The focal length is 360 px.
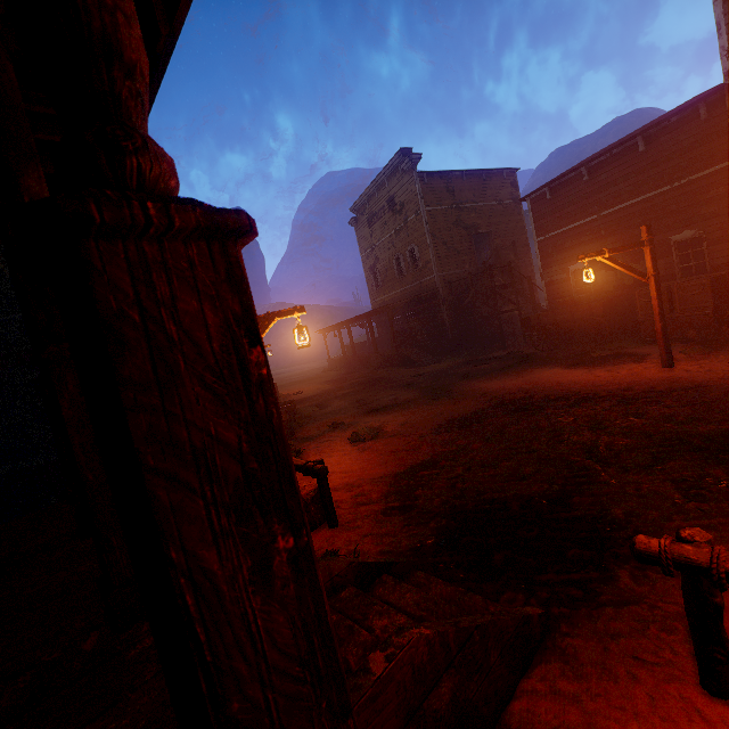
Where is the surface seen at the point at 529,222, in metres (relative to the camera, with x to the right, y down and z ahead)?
(23.83, -20.54, 52.78)

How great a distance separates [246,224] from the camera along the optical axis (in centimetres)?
71

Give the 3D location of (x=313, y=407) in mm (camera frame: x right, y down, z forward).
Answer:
(-1945, 1639, 13984)

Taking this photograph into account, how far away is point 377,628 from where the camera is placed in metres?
2.37

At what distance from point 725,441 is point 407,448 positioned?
15.1 ft

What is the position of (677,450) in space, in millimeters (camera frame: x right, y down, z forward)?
(4075, 1121, 4750)

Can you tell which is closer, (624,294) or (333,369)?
(624,294)

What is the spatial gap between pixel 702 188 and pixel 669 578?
14.5 m

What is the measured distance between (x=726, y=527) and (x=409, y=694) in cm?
336

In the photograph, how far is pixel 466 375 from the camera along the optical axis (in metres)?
14.0

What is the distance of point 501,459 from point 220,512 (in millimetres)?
5680

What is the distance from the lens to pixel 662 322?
8.55 meters

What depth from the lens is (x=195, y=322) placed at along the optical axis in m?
0.67

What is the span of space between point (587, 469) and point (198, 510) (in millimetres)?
5344

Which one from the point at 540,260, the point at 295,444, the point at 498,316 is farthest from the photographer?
the point at 498,316

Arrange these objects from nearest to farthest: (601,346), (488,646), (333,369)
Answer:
(488,646), (601,346), (333,369)

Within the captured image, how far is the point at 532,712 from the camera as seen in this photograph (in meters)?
2.11

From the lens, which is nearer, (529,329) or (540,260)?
(529,329)

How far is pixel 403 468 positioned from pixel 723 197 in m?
13.7

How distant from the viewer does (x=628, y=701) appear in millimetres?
2072

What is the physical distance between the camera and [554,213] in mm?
16609

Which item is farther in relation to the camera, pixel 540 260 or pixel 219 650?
pixel 540 260

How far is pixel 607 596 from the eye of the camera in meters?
2.79
